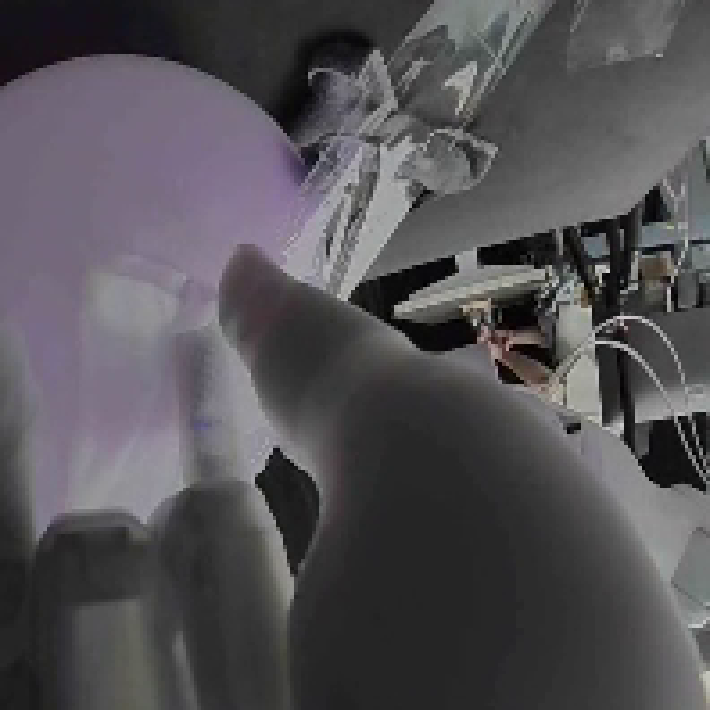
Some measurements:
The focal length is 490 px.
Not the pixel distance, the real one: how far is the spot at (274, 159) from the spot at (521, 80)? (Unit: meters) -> distance from the spot at (274, 159) to the spot at (521, 80) is roughly 0.193 m
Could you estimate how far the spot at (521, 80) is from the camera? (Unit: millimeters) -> In this image, the depth of the spot at (521, 80) is roughly 268 mm.
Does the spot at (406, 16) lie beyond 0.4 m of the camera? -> No
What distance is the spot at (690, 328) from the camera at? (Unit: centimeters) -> In this image, the depth of the spot at (690, 328) is roughly 121.3 cm.
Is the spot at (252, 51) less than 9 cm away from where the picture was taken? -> No
